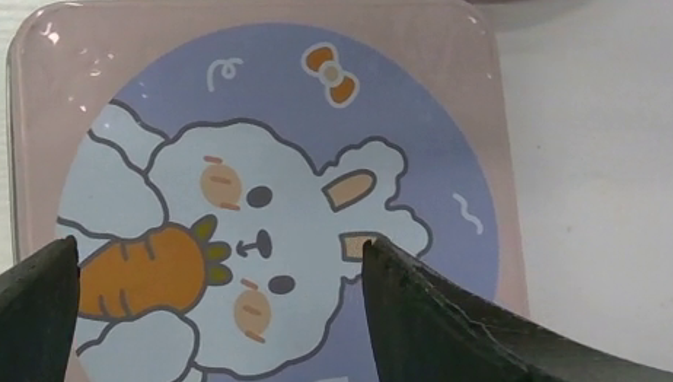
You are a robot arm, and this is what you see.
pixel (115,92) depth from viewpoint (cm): 20.5
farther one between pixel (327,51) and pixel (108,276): pixel (327,51)
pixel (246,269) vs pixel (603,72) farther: pixel (603,72)
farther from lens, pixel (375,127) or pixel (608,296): pixel (608,296)
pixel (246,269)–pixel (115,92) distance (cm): 7.6
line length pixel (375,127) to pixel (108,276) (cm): 11.1
